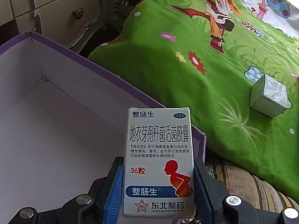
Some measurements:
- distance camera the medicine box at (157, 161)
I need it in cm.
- It's roughly 10.9 centimetres from the lens.
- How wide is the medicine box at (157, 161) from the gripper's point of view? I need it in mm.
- 39 millimetres, roughly.
